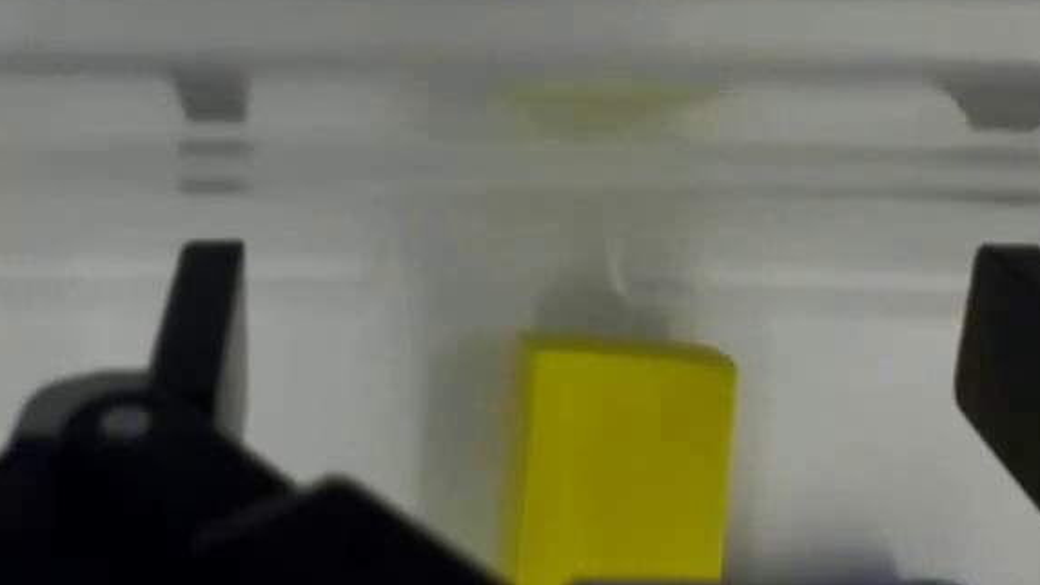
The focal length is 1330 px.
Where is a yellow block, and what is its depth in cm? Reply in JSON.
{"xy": [627, 464], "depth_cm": 19.2}
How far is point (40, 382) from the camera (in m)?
0.20
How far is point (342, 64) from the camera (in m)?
0.20
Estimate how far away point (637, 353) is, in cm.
19.6
